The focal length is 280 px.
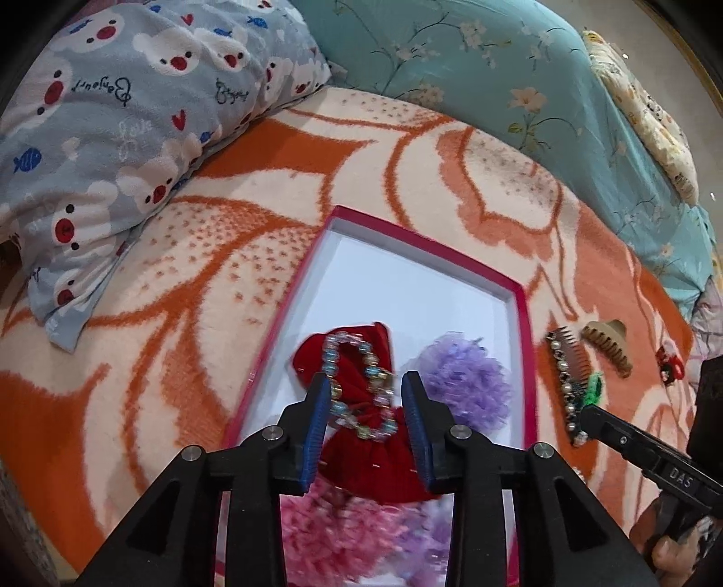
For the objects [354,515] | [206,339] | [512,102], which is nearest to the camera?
[354,515]

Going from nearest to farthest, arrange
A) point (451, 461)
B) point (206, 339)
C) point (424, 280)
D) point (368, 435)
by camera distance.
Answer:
point (451, 461) → point (368, 435) → point (206, 339) → point (424, 280)

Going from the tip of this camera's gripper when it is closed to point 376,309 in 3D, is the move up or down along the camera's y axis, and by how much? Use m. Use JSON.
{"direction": "up", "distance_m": 0.034}

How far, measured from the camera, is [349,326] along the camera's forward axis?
0.23 meters

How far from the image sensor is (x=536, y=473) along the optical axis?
2.24 inches

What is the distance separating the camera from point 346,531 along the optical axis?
0.12 metres

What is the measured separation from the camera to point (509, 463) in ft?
0.21

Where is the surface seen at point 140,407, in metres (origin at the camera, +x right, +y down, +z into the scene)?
(-0.162, 0.071, 0.146)

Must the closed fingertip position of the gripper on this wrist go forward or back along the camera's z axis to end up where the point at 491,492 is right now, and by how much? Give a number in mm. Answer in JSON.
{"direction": "back", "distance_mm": 78}

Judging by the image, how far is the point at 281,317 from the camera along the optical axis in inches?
7.69

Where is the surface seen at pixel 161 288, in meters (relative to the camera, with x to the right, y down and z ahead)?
(-0.176, -0.018, 0.197)

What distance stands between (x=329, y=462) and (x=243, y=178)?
1.015ft

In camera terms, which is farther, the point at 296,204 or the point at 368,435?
the point at 296,204

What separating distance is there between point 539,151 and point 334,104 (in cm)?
39.9

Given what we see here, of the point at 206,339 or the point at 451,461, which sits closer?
the point at 451,461

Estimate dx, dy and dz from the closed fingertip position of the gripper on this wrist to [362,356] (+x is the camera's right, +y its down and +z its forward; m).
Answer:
(-0.002, -0.001, 0.067)

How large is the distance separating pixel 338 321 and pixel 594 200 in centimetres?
61.6

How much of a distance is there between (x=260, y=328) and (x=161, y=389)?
0.09 m

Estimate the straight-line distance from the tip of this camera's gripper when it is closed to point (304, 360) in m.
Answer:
0.07

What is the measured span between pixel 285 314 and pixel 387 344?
0.08 m

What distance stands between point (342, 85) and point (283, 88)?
0.560ft

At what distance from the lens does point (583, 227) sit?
0.43 metres

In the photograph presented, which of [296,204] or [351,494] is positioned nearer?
[351,494]

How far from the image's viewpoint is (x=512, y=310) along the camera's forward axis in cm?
29.2

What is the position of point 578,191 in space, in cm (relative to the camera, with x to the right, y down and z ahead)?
(45.4, -25.1, 43.7)

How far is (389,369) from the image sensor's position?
7.90 inches

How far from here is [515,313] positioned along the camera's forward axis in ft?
0.94
